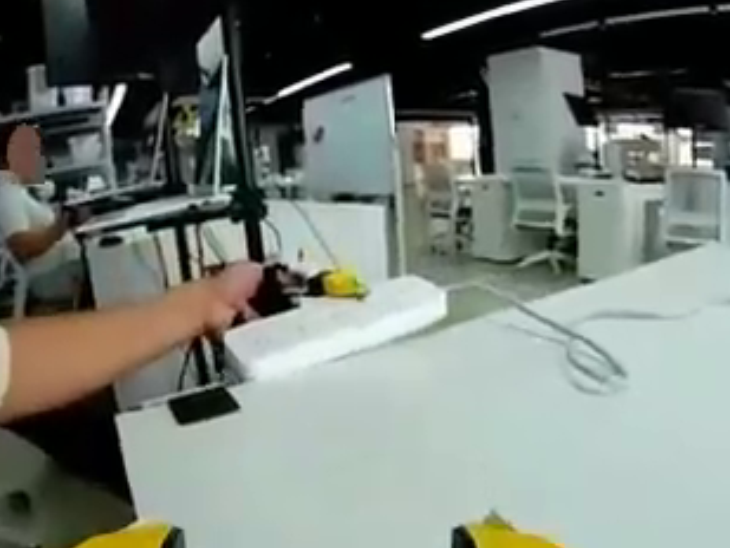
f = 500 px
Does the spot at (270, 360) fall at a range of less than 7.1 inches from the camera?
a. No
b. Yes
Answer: a
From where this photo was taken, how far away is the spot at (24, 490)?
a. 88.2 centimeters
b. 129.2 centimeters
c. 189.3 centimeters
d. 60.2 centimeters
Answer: b
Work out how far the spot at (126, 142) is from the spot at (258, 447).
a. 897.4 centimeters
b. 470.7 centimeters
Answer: b
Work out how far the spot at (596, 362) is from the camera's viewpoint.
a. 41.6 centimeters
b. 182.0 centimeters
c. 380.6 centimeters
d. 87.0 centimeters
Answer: a
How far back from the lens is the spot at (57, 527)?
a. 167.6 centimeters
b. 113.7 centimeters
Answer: b
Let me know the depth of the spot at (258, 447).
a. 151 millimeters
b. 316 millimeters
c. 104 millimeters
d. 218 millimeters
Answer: b
